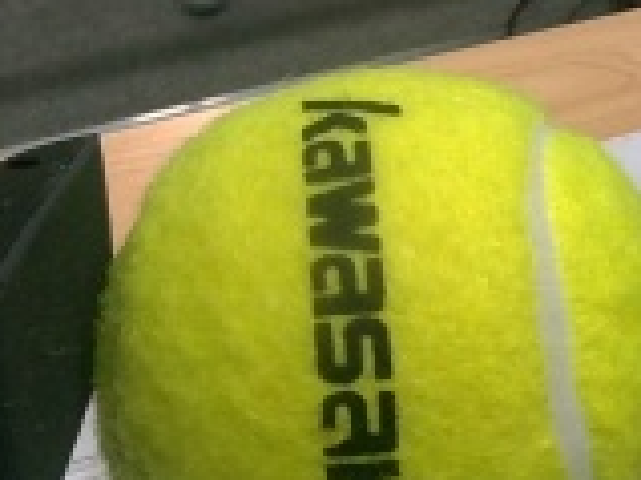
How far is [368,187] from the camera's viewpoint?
0.07 m

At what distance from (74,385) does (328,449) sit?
0.04 meters

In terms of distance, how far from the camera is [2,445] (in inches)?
3.02

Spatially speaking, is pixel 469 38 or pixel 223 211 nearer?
pixel 223 211

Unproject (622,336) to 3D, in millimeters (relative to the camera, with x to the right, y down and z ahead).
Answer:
(24, 8, 67)

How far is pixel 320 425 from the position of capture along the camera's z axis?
63 mm

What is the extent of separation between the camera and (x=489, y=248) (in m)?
0.07

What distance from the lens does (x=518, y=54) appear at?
473 millimetres

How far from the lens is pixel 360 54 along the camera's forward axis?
1.49 m

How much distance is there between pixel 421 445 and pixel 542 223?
20 millimetres

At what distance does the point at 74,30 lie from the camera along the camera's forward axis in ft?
5.04

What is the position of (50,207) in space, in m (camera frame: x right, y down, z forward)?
(-0.027, -0.003, 0.088)

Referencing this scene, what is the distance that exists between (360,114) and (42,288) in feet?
0.12

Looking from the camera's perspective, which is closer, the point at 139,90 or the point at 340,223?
the point at 340,223

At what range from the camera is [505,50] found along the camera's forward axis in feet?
1.56
